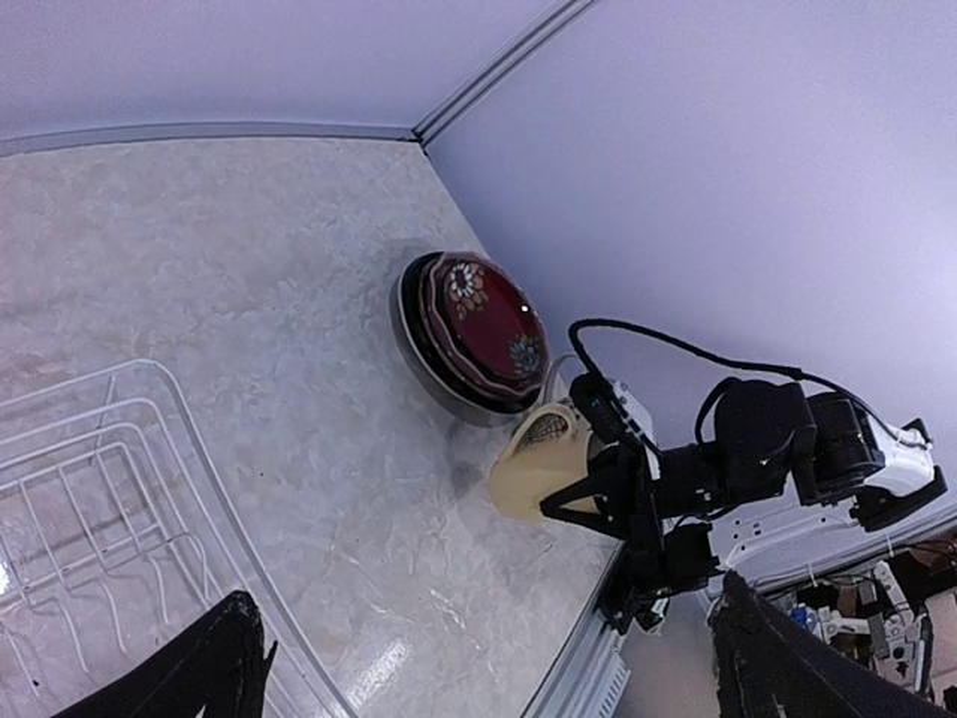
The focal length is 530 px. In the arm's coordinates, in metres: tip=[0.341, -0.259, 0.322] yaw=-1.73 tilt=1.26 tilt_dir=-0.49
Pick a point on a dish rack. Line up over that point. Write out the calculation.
Dish rack: at (124, 539)
Going straight down, the gripper lands at: (156, 650)
Offset right in the image: about -0.038 m
Offset up in the image: about 0.069 m
Image right, in the arm's axes = (cos(yaw), sin(yaw)) = (cos(-1.73), sin(-1.73)) = (-0.159, -0.987)
Image up, in the arm's axes = (-sin(yaw), cos(yaw)) = (0.987, -0.159)
Move = offset right * image right + offset up * image up = -0.038 * (-0.159, -0.987) + 0.069 * (0.987, -0.159) = (0.074, 0.027) m
Target = tip + move = (0.341, -0.259) + (0.074, 0.027) = (0.415, -0.232) m
Distance to move = sqrt(0.074^2 + 0.027^2) = 0.079 m
Lined up before the move (within 0.02 m)? 0.079 >= 0.02, so no
